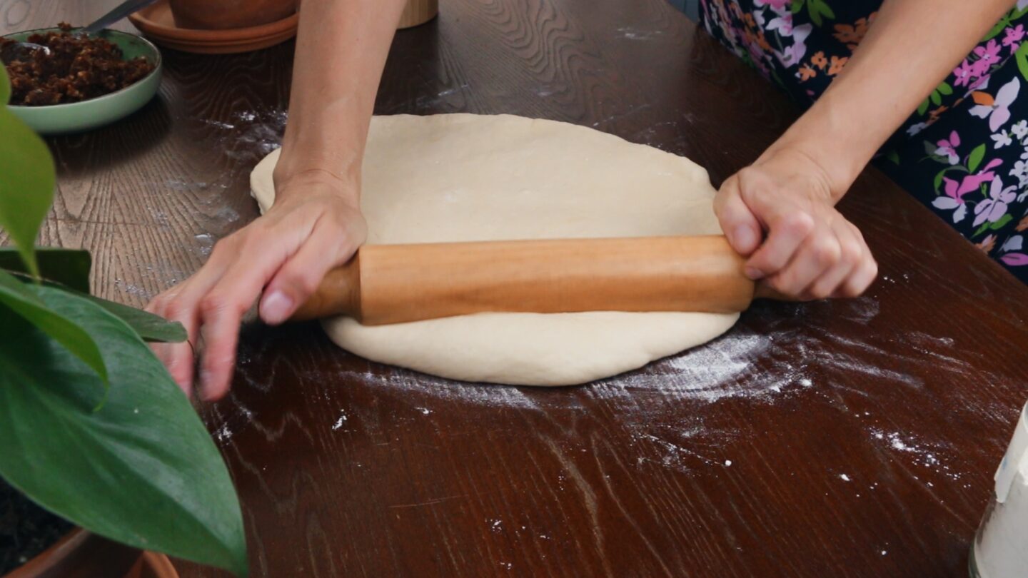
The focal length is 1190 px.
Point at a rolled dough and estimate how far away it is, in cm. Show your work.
Location: (522, 205)
Edges: (251, 184), (736, 316)
Size in the image = √((736 − 251)² + (316 − 184)²) = 503 px
Actual size ≈ 36.5 cm
Distance = focal length × actual size ÷ size in the image = 1190 × 36.5 ÷ 503 = 86.4 cm
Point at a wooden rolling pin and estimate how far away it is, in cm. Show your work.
Location: (535, 281)
Edges: (301, 305), (741, 272)
Size in the image = √((741 − 301)² + (305 − 272)²) = 441 px
Actual size ≈ 28.0 cm
Distance = focal length × actual size ÷ size in the image = 1190 × 28.0 ÷ 441 = 75.6 cm
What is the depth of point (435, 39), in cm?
115.9
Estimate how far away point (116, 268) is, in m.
0.82
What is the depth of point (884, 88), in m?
0.83
